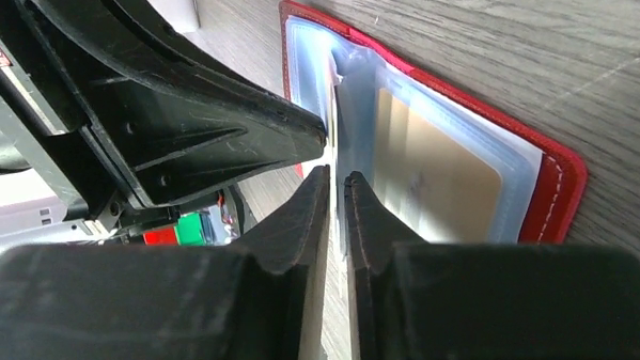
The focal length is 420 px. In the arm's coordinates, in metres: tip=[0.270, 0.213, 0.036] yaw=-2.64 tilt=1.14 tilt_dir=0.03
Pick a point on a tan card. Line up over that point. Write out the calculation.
Tan card: pixel (431, 182)
Going straight down, the gripper lands at: (385, 162)
Offset right in the picture ≈ 0.025 m
Offset up in the picture ≈ 0.006 m, ignoring height (the point only appears below the landing spot because of the viewpoint)
Picture right, in the arm's axes = (cos(yaw), sin(yaw)) = (cos(-2.64), sin(-2.64)) = (-0.877, -0.481)
Picture up, in the arm's axes = (-sin(yaw), cos(yaw)) = (0.481, -0.877)
Move = offset right * picture right + offset up * picture up = 0.025 * (-0.877, -0.481) + 0.006 * (0.481, -0.877) = (-0.019, -0.017) m
New position = tip + move = (0.270, 0.213) + (-0.019, -0.017) = (0.251, 0.196) m
Distance to move = sqrt((-0.019)^2 + (-0.017)^2) = 0.025 m
Lined up before moving (within 0.02 m)? 0.025 >= 0.02, so no
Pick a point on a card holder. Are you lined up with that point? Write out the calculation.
Card holder: pixel (438, 152)
Going straight down, the gripper lands at: (385, 162)
Offset right in the picture ≈ 0.028 m
Offset up in the picture ≈ 0.018 m
Picture right, in the arm's axes = (cos(yaw), sin(yaw)) = (cos(-2.64), sin(-2.64)) = (-0.877, -0.481)
Picture up, in the arm's axes = (-sin(yaw), cos(yaw)) = (0.481, -0.877)
Move = offset right * picture right + offset up * picture up = 0.028 * (-0.877, -0.481) + 0.018 * (0.481, -0.877) = (-0.016, -0.029) m
New position = tip + move = (0.270, 0.213) + (-0.016, -0.029) = (0.254, 0.184) m
Distance to move = sqrt((-0.016)^2 + (-0.029)^2) = 0.033 m
Lined up (within 0.02 m)? 0.033 >= 0.02, so no
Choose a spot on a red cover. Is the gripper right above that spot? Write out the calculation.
Red cover: pixel (561, 182)
Going straight down, the gripper lands at: (385, 162)
Offset right in the picture ≈ 0.068 m
Offset up in the picture ≈ 0.030 m, ignoring height (the point only appears below the landing spot because of the viewpoint)
Picture right, in the arm's axes = (cos(yaw), sin(yaw)) = (cos(-2.64), sin(-2.64)) = (-0.877, -0.481)
Picture up, in the arm's axes = (-sin(yaw), cos(yaw)) = (0.481, -0.877)
Move = offset right * picture right + offset up * picture up = 0.068 * (-0.877, -0.481) + 0.030 * (0.481, -0.877) = (-0.045, -0.059) m
New position = tip + move = (0.270, 0.213) + (-0.045, -0.059) = (0.225, 0.154) m
Distance to move = sqrt((-0.045)^2 + (-0.059)^2) = 0.074 m
Lined up (within 0.02 m)? 0.074 >= 0.02, so no
